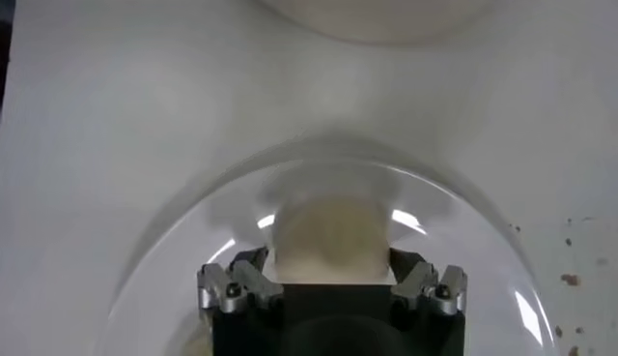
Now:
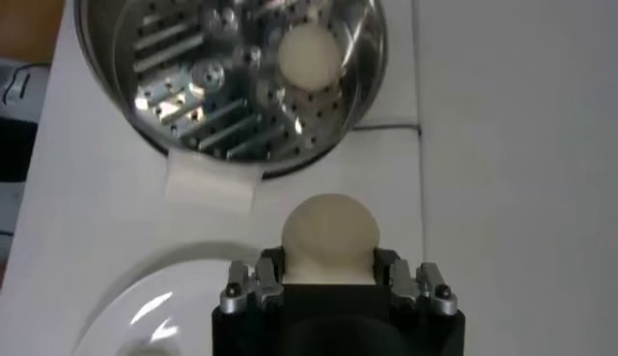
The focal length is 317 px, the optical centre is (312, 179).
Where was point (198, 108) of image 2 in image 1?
out of view
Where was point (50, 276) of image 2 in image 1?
[64, 191]
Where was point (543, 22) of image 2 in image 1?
out of view
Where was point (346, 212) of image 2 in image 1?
moved
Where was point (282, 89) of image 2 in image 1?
out of view
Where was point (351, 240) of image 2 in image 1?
moved
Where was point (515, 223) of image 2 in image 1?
out of view
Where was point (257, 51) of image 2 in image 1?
out of view
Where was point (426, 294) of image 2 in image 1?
on the gripper
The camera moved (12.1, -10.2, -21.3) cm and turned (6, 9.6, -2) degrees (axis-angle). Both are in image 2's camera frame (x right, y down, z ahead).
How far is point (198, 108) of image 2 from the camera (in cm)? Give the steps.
Same point in image 1: out of view, so can't triangulate
Estimated depth ≈ 35.2 cm
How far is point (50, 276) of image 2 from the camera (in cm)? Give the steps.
Same point in image 1: (64, 191)
Lens distortion: small
With the camera's turn undone = (64, 191) rotated by (-6, -9.6, 2) degrees = (-40, 218)
Disparity in x = -40 - 50 = -90 px
Pixels from centre = -40 - 312 = -352 px
Depth = (focal length * move right - pixels from centre * move ahead) / disparity = (317 * 12.1 - (-352) * (-21.3)) / (-90) = (3835.7 - 7497.6) / (-90) = -3661.9 / (-90) = 40.7 cm
